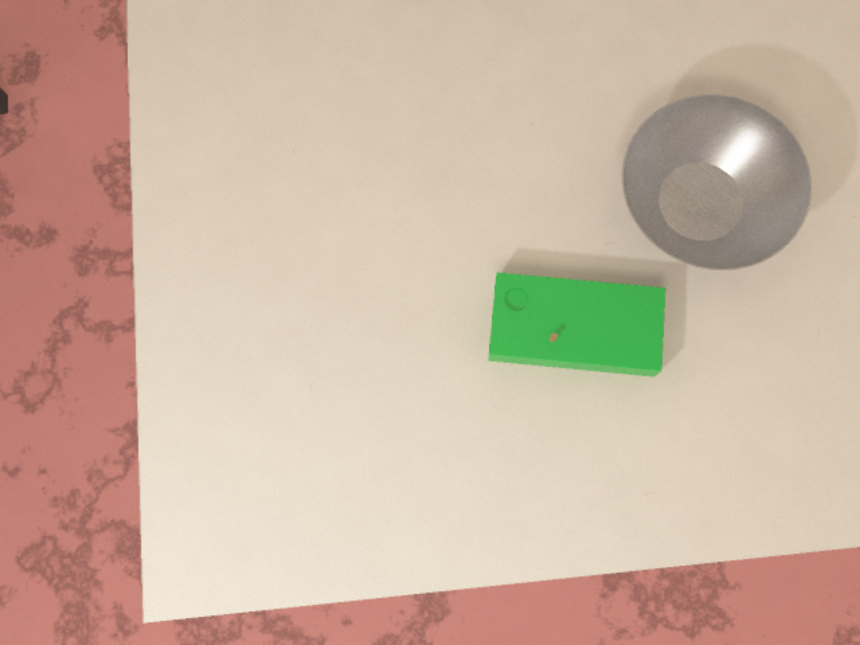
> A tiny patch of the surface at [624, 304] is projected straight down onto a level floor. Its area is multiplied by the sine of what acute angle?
~90 degrees.
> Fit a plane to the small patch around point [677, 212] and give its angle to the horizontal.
~0 degrees.
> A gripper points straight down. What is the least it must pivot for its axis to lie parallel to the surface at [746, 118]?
~35 degrees.
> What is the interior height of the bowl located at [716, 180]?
~5.1 centimeters.
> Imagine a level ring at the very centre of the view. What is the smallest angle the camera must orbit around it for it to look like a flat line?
~76 degrees.
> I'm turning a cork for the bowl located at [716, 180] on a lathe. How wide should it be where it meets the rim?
~16.0 centimeters.
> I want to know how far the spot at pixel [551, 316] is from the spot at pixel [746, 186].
~22.4 centimeters.
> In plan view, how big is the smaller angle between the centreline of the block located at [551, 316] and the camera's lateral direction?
~6 degrees.
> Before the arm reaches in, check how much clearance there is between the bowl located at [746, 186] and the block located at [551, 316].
~2.8 centimeters.
